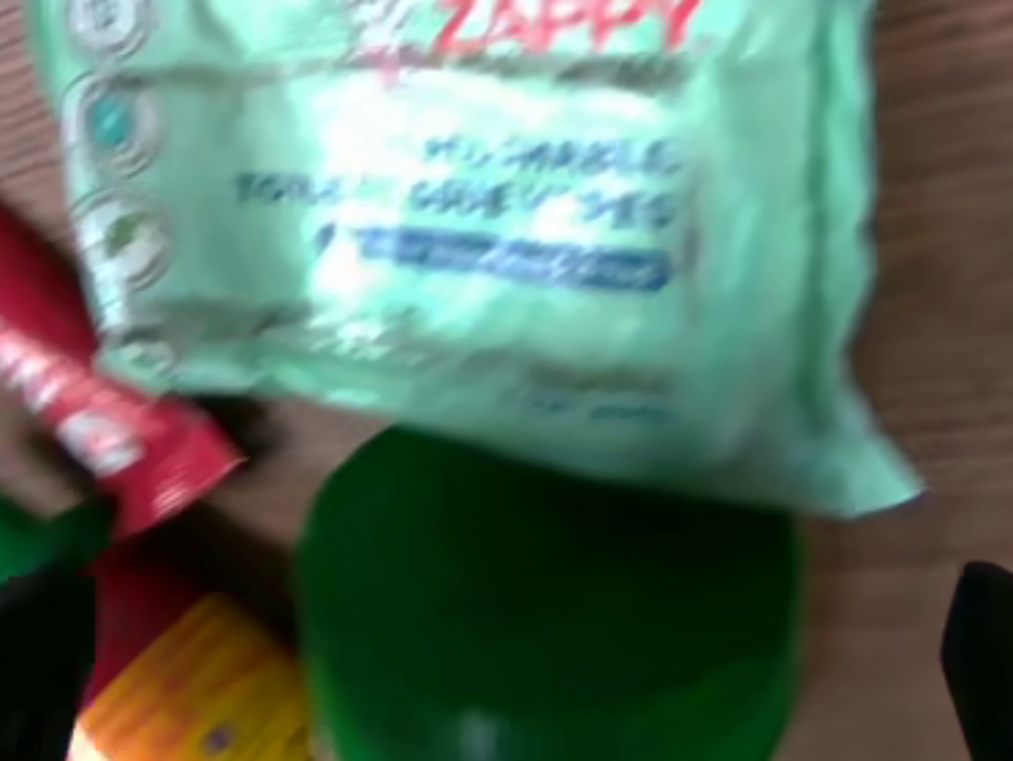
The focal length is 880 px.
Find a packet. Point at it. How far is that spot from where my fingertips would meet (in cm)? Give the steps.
Where the fingertips would meet: pixel (519, 603), depth ≈ 9.5 cm
Packet: pixel (465, 118), depth ≈ 10.6 cm
Ahead = object depth − fingertip depth = 10.6 − 9.5 = 1.1 cm
Right of the fingertips ≈ -0.6 cm
Down from the fingertips ≈ -5.4 cm
Distance = √(ahead² + right² + down²) = √(1.1² + (-0.6)² + (-5.4)²) = 5.5 cm
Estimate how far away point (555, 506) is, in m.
0.117
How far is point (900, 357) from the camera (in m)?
0.130
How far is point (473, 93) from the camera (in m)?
0.104
